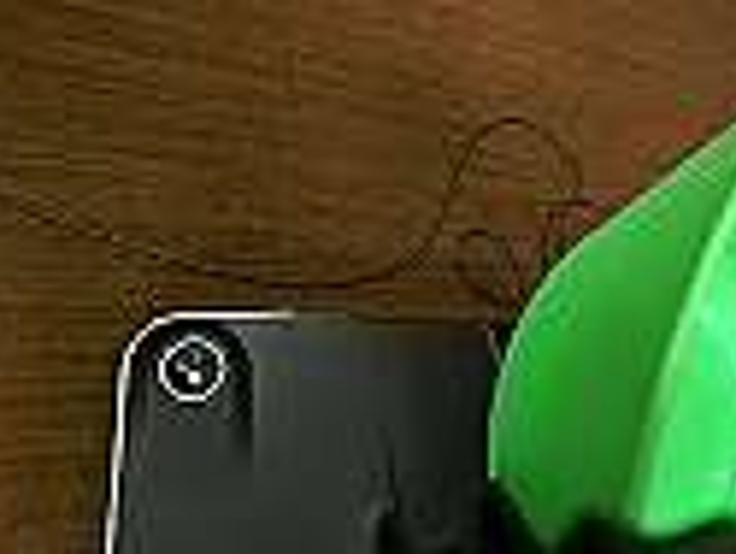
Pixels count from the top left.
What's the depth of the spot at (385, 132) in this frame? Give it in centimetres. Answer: 100.7 centimetres
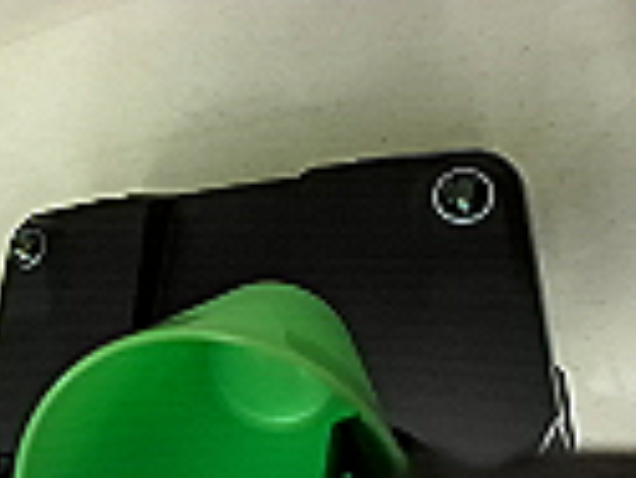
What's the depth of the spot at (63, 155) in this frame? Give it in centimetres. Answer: 99.4 centimetres
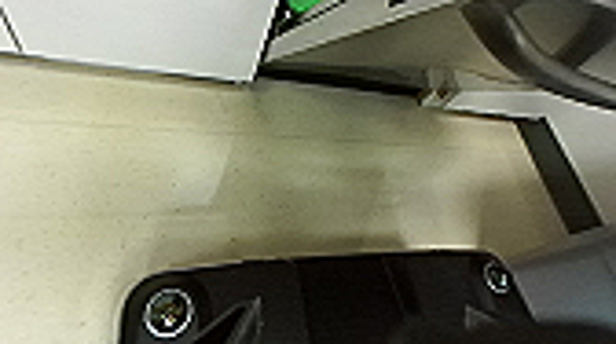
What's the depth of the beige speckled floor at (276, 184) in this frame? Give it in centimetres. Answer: 86.9 centimetres
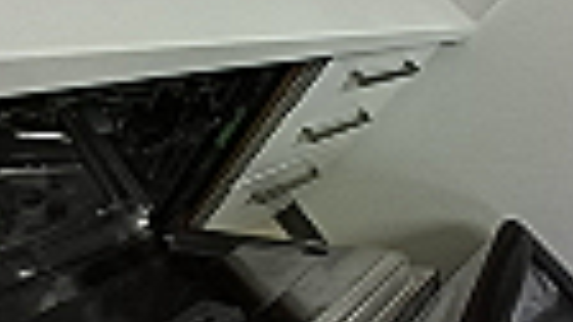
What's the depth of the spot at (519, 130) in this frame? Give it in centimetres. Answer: 107.4 centimetres
